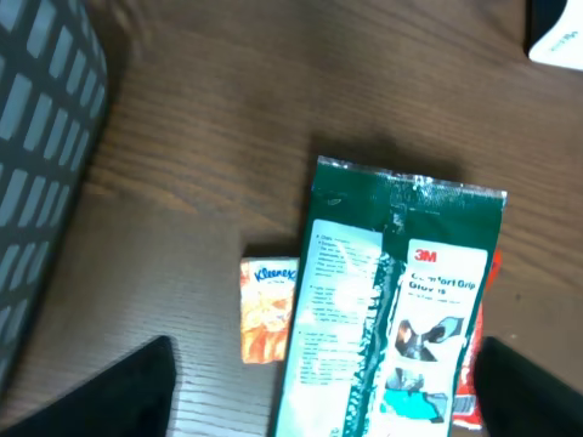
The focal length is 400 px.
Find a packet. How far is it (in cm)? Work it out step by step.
Position in the image: (403, 230)
Opposite edges: (298, 296), (471, 329)
Apparent span = √((471 − 298)² + (329 − 296)²) = 176 px
Real span ≈ 13.1 cm
Depth = focal length × real span ÷ apparent span = 400 × 13.1 ÷ 176 = 29.8 cm
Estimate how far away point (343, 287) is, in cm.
28.1
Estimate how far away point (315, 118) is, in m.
0.329
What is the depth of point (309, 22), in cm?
33.4
